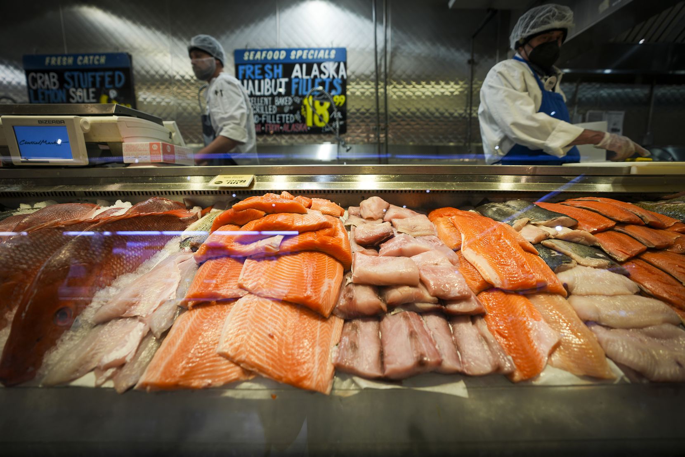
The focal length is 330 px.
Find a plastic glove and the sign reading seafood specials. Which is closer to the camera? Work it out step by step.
Plastic glove: at (620, 146), depth ~ 130.8 cm
Sign reading seafood specials: at (292, 88), depth ~ 241.6 cm
Depths: 130.8 < 241.6
Closer: plastic glove
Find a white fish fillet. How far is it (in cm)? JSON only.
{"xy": [623, 310], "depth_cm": 67.8}
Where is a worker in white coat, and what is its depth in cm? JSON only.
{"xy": [537, 100], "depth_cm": 147.5}
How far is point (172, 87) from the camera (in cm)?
249.4
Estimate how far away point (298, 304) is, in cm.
68.7
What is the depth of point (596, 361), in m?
0.606
